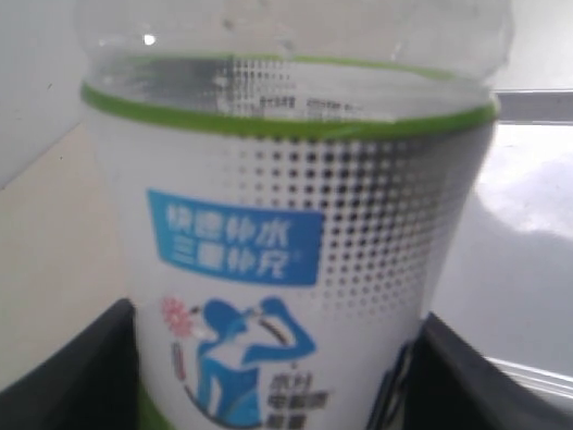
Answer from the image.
* **the bottle at (294, 274) depth value:** 7.2 centimetres
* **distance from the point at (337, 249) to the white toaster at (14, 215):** not in view
* **camera proximity the point at (395, 403) vs the point at (54, 420):** the point at (54, 420)
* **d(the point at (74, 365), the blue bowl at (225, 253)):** not found
